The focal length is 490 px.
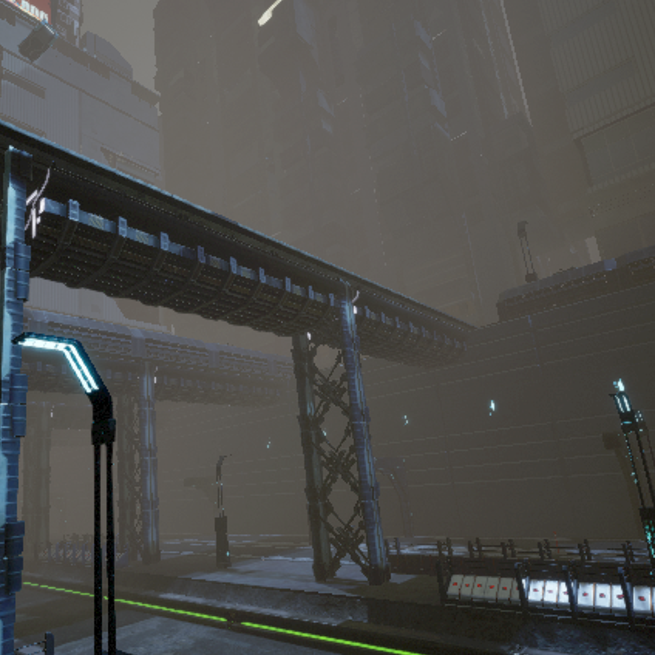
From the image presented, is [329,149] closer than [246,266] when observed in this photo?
No

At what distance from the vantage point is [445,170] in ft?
158

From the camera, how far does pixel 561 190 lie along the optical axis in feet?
158

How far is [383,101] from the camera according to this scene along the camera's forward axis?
5374cm

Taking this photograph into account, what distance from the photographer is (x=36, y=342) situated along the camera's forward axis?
454cm

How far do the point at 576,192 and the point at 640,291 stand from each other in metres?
23.6

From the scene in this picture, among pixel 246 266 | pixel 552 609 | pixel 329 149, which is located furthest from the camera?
pixel 329 149

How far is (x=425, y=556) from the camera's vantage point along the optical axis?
19486mm

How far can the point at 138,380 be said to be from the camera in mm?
30957

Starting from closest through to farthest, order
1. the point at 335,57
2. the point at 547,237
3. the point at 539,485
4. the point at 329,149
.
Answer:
the point at 539,485 < the point at 547,237 < the point at 329,149 < the point at 335,57

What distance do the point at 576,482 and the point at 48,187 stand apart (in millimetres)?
27011

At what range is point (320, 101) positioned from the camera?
58972mm

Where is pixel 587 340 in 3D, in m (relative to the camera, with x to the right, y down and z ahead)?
(13.17, 0.86, 27.62)

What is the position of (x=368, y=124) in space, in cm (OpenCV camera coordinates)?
(407, -2247, 5879)

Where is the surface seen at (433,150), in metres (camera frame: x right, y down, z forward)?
(9.32, -16.06, 49.06)

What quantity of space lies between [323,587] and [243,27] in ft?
258

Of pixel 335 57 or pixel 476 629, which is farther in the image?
pixel 335 57

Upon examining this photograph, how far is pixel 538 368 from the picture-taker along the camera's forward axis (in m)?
28.7

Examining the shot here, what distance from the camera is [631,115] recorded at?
43.6 meters

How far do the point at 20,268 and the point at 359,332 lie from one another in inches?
589

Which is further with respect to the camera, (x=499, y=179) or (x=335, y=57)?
(x=335, y=57)

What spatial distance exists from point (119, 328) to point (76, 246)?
57.9 feet

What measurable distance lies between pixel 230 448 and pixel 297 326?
987 inches
